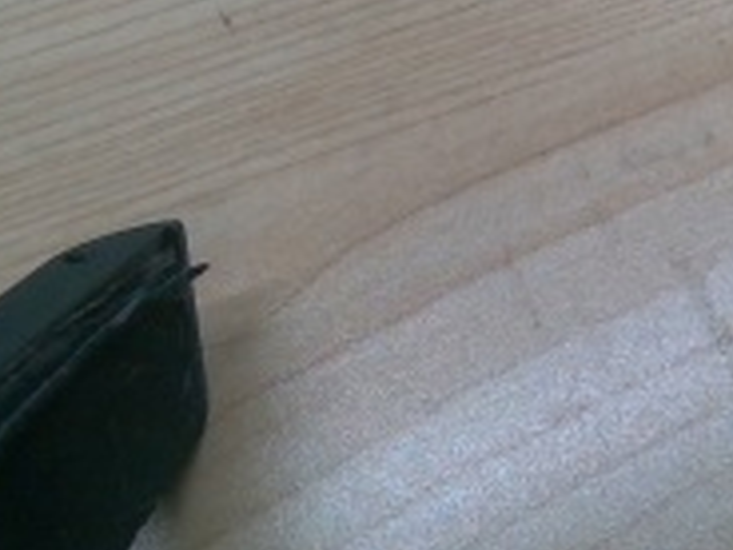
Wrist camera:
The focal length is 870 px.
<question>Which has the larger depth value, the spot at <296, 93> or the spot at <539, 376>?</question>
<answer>spot at <296, 93></answer>
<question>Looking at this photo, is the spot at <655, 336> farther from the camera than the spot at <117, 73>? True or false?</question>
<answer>False</answer>
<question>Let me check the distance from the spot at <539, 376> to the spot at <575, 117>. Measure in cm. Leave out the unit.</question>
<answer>3.5</answer>
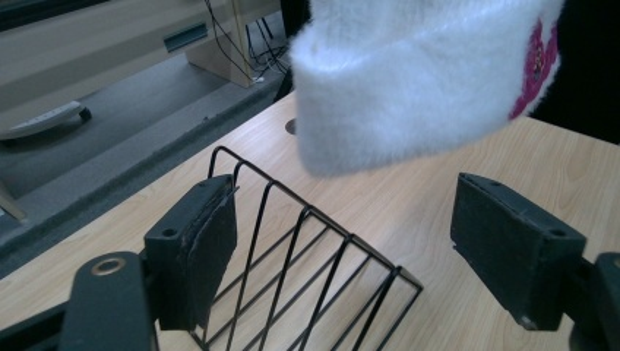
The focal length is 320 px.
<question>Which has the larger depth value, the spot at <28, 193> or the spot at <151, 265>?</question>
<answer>spot at <28, 193></answer>
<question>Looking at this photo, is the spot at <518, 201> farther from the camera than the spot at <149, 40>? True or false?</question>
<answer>False</answer>
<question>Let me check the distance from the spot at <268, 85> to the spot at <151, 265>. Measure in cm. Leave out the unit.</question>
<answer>180.4</answer>
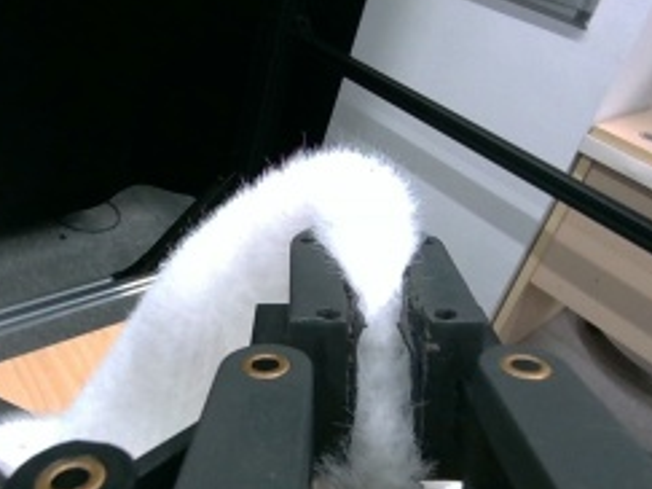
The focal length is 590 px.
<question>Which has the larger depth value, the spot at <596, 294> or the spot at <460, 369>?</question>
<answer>spot at <596, 294></answer>
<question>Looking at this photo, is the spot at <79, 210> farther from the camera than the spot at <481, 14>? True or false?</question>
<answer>True</answer>
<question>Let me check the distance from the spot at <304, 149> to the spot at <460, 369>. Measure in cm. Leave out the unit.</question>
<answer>144.6</answer>
